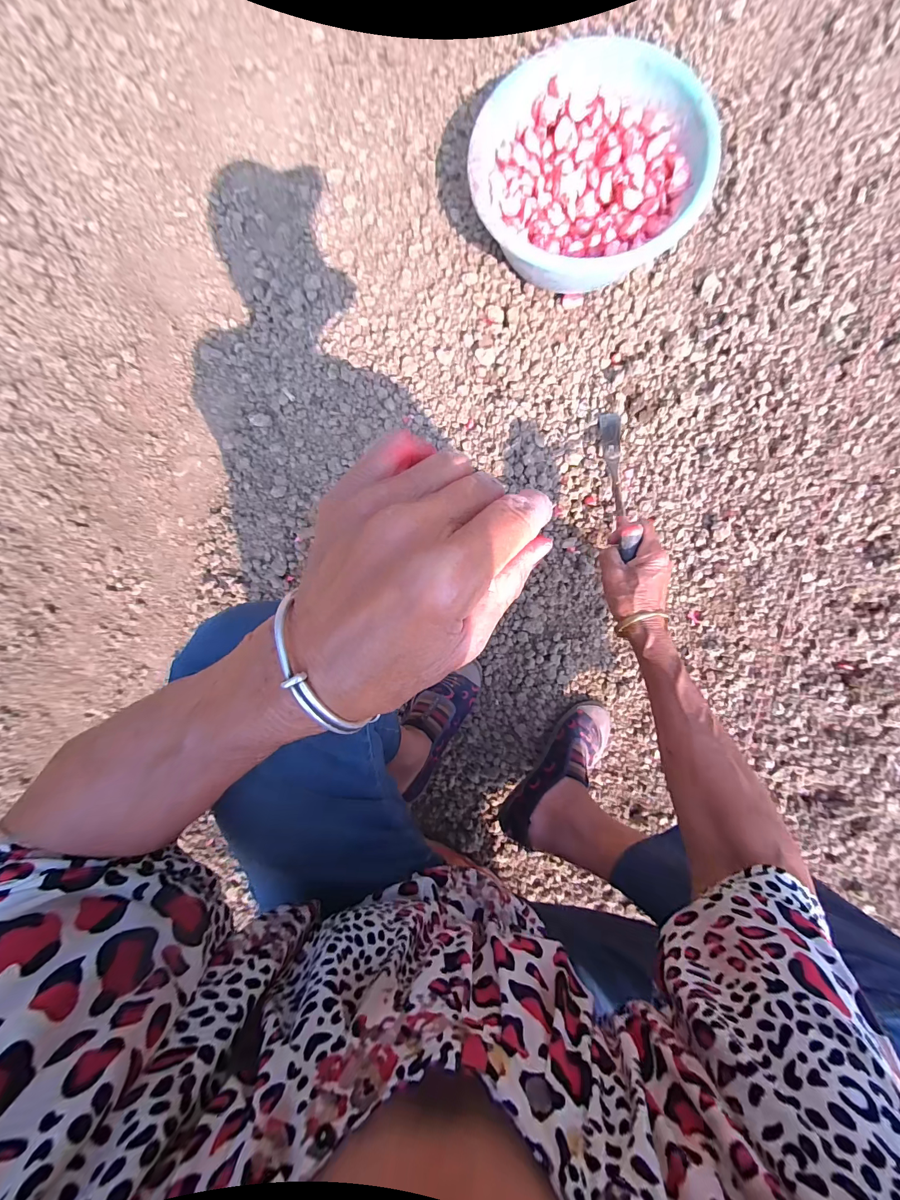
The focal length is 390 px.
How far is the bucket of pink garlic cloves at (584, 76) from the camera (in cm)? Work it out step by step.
Opposite edges: (582, 37), (582, 295)
Physical size: about 37.6 cm
Apparent size = 295 - 37 = 258 px
Depth = focal length * physical size / apparent size = 390 * 37.6 / 258 = 56.8 cm
